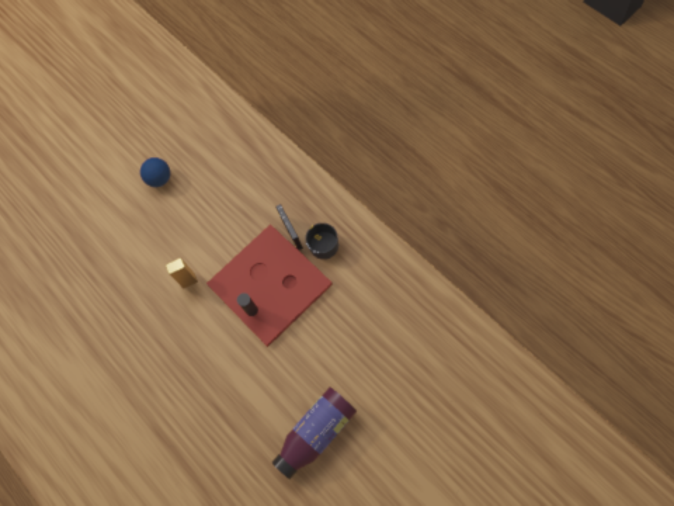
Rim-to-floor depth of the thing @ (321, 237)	2.4 centimeters
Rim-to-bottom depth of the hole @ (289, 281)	0.8 centimeters
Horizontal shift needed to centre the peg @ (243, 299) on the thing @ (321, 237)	13.0 centimeters
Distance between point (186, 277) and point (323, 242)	18.8 centimeters
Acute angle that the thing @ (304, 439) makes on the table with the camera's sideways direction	48°
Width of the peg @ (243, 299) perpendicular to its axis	1.7 centimeters
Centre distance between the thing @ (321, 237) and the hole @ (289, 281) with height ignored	6.9 centimeters
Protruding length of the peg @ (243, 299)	4.8 centimeters
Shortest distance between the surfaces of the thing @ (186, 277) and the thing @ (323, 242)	15.6 centimeters
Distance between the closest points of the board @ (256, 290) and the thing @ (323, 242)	1.0 centimeters
